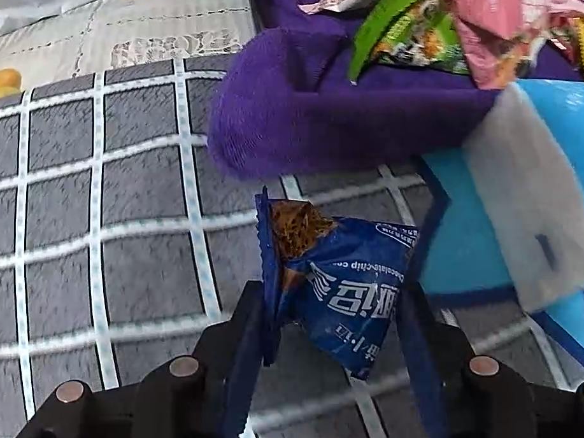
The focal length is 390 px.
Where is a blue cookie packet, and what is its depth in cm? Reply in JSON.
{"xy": [330, 274], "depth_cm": 11.0}
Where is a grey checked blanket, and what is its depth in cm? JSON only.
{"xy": [46, 237], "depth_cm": 13.1}
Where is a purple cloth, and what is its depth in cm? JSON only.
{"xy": [287, 111], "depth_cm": 14.2}
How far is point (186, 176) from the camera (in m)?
0.15
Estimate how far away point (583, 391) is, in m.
0.06
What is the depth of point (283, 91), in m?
0.14
